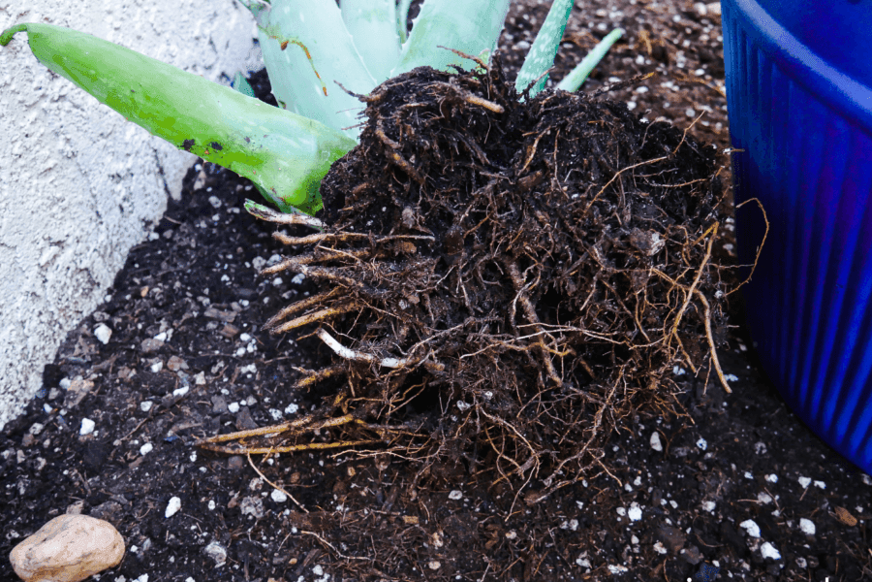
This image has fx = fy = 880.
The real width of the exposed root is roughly 224 millimetres.
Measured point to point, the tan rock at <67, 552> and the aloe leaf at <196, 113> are 234 millimetres apart.
